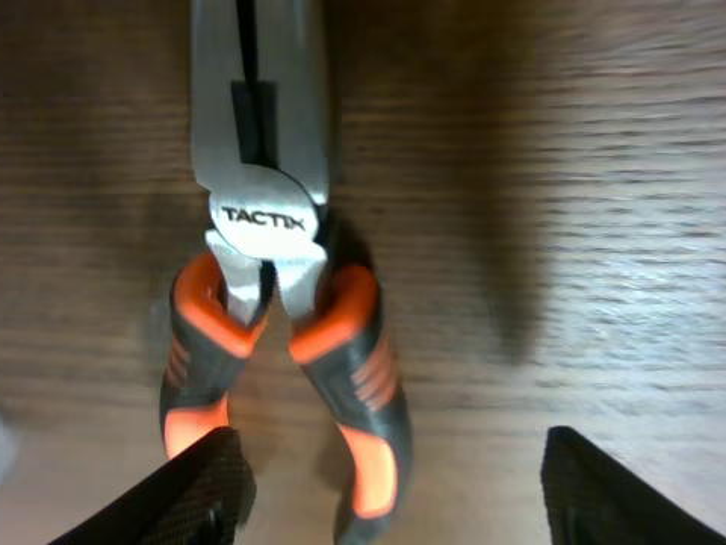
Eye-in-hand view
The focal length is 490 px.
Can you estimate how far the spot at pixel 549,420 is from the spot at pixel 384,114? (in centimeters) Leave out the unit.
8.1
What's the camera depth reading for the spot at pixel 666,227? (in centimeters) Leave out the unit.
7.9
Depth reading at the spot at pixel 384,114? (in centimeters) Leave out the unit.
7.5
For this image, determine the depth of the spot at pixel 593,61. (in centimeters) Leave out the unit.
6.6
